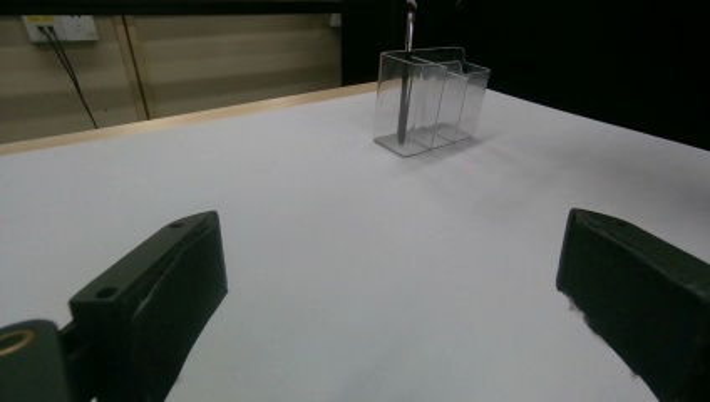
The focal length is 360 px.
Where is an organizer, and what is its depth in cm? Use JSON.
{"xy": [434, 99], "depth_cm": 38.5}
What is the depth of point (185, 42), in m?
1.367
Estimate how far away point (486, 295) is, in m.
0.237
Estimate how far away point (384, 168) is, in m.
0.380
